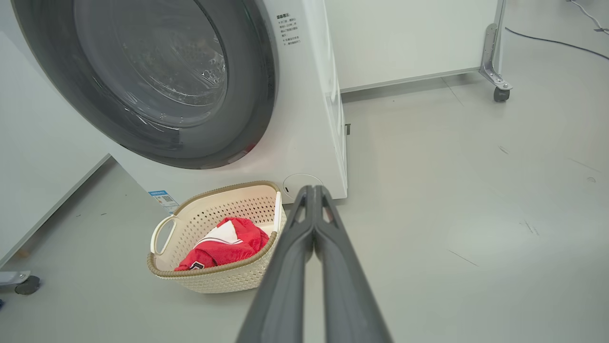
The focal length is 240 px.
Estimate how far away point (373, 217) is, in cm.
58.8
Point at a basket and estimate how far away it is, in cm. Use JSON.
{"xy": [246, 200], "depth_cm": 60.9}
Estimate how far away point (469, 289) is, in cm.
42.0
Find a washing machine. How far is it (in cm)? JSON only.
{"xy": [197, 77], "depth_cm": 47.9}
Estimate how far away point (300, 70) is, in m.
0.403
